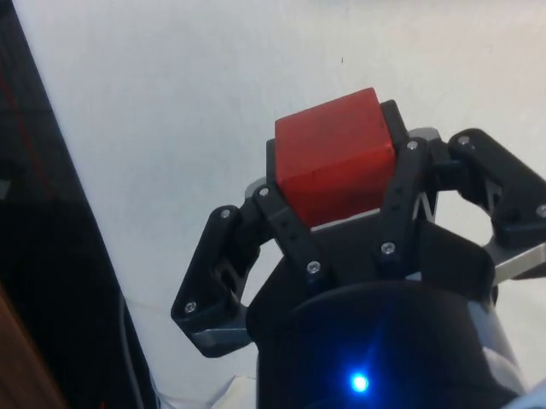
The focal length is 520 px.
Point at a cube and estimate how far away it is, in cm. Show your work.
Pixel: (334, 157)
Edges: (276, 181), (391, 141)
Span in pixels = √((391 - 276)² + (181 - 141)²) = 122 px
True span ≈ 4.2 cm
Depth = focal length × true span / span in pixels = 520 × 4.2 / 122 = 17.9 cm
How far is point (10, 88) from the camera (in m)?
1.409
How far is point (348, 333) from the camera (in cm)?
11.2
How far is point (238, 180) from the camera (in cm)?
56.5
